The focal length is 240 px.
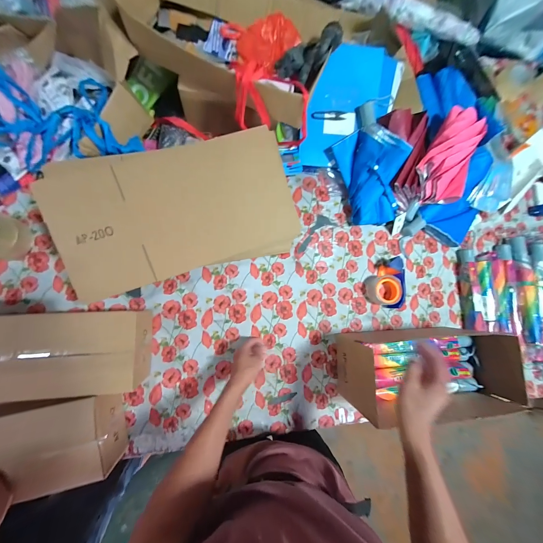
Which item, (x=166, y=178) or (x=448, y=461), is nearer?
(x=166, y=178)

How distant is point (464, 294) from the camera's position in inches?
29.41

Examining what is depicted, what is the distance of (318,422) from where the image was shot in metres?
0.651

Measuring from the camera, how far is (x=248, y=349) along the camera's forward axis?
0.566 metres

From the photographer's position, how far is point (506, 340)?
0.575 metres

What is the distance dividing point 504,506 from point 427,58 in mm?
2236

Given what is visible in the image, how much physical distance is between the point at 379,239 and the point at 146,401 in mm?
794

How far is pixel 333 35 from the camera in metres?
0.479

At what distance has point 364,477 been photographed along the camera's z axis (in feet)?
4.408

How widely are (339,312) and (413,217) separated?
373 mm

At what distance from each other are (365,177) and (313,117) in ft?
0.751

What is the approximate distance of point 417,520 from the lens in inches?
13.79

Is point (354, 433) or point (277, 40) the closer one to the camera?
point (277, 40)

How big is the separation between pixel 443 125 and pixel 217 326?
2.844 feet

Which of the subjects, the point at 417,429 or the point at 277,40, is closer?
the point at 417,429

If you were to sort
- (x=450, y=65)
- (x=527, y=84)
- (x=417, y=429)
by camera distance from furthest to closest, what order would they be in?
(x=527, y=84) → (x=450, y=65) → (x=417, y=429)

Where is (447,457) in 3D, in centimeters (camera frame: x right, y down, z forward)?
(98.0, 103.7, 133.2)

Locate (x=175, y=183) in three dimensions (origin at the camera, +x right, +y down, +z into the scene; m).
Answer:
(-0.232, -0.210, 0.573)

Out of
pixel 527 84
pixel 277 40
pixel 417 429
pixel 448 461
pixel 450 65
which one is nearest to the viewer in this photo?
pixel 417 429

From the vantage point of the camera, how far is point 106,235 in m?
0.519

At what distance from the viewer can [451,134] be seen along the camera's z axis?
672 mm

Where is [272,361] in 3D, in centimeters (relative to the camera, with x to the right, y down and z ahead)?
(0.2, 24.6, 65.5)

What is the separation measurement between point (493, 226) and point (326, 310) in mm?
670
